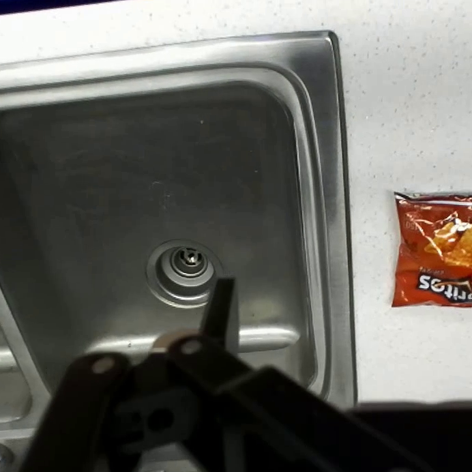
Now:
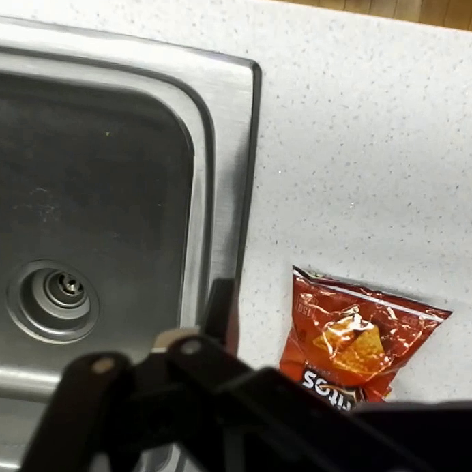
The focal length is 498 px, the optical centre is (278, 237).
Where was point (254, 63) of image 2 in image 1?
[330, 32]
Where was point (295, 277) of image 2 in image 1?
[398, 201]
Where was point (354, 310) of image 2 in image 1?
[453, 216]
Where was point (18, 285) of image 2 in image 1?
[152, 266]
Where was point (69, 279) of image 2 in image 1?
[188, 253]
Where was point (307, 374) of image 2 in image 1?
[422, 278]
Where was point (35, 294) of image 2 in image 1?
[166, 271]
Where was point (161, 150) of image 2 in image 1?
[249, 124]
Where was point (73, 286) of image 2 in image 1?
[192, 258]
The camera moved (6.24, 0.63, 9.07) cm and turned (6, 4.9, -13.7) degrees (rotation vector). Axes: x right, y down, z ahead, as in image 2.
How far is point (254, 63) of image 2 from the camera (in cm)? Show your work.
Same point in image 1: (330, 32)
Lens distortion: small
Without the rotation = (330, 32) rotated by (-6, -4.9, 13.7) degrees = (325, 104)
Disparity in x = 325 - 254 = 71 px
Pixels from centre = 325 - 278 = 47 px
Depth = (focal length × move right - pixels from centre × move ahead) / disparity = (498 × 6.24 - 47 × 9.07) / 71 = (3107.52 - 426.29) / 71 = 2681.23 / 71 = 37.8 cm
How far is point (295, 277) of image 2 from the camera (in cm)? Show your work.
Same point in image 1: (398, 201)
Lens distortion: small
Without the rotation = (398, 201) rotated by (-6, -4.9, 13.7) degrees = (353, 277)
Disparity in x = 353 - 295 = 58 px
Pixels from centre = 353 - 278 = 75 px
Depth = (focal length × move right - pixels from centre × move ahead) / disparity = (498 × 6.24 - 75 × 9.07) / 58 = (3107.52 - 680.25) / 58 = 2427.27 / 58 = 41.8 cm
